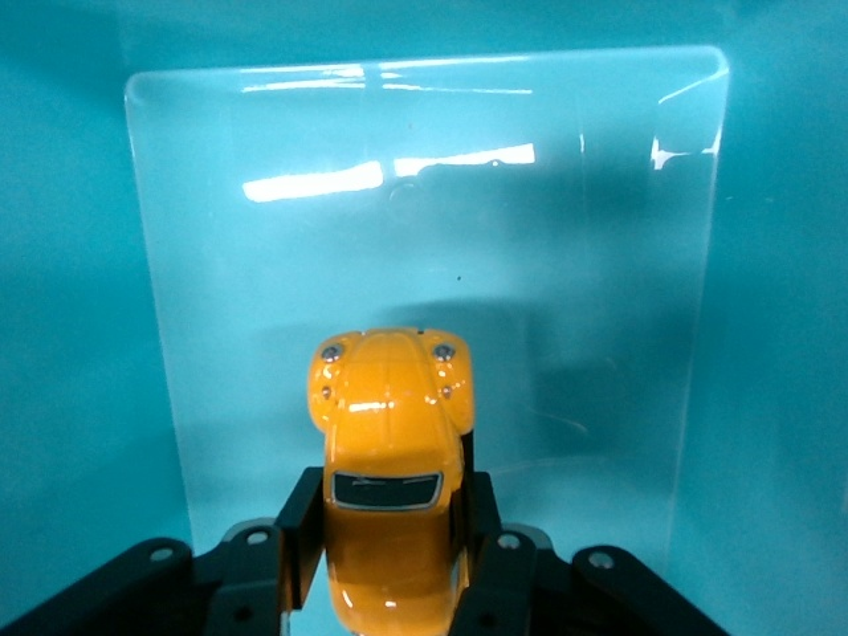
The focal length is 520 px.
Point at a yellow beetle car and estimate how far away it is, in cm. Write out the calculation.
Pixel: (390, 390)
Endpoints: (323, 482), (461, 482)
Apparent span = 461 − 323 = 138 px
True span ≈ 3.7 cm
Distance from the camera = focal length × true span ÷ apparent span = 520 × 3.7 ÷ 138 = 13.9 cm
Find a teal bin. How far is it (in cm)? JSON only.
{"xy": [596, 191], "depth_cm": 18.3}
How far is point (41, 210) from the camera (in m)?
0.169
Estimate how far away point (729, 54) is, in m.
0.165
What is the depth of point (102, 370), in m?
0.195
